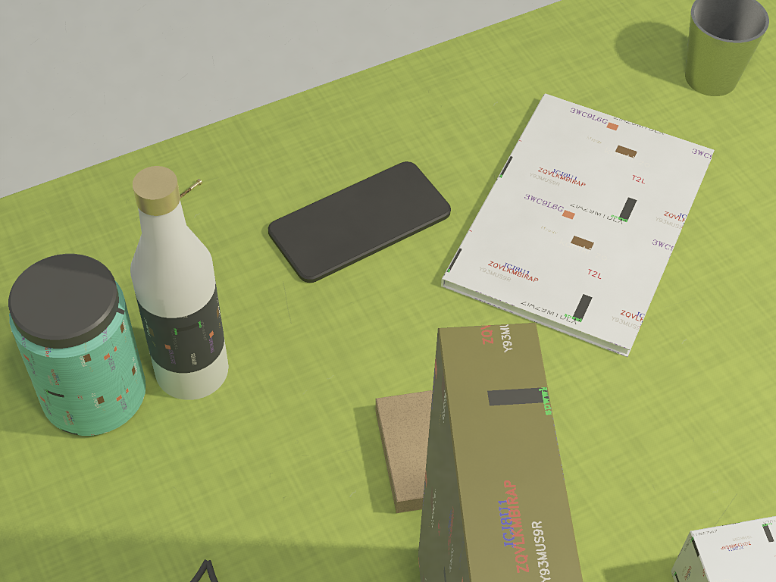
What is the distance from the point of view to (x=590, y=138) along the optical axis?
3.873 feet

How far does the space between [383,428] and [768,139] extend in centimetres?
49.5

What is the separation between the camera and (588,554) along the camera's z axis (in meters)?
0.94

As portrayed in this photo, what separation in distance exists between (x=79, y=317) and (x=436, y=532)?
0.31 m

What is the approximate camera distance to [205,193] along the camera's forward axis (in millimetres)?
1147

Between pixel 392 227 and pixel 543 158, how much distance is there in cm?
16.2

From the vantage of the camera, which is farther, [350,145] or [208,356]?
[350,145]

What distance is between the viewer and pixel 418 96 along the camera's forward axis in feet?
4.02

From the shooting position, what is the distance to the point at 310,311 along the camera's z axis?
107.2 cm

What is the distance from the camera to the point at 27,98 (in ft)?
7.82

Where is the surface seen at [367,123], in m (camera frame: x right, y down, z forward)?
(-0.020, -0.160, 1.203)

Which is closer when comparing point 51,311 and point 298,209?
point 51,311

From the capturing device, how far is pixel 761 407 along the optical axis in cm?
102.3

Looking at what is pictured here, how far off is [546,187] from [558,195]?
0.01 m

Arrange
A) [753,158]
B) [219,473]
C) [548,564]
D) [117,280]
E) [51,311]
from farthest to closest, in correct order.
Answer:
1. [753,158]
2. [117,280]
3. [219,473]
4. [51,311]
5. [548,564]

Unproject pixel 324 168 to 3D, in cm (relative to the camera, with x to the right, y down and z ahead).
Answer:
(-5.9, -11.3, 116.8)

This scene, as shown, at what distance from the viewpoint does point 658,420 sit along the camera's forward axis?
3.325ft
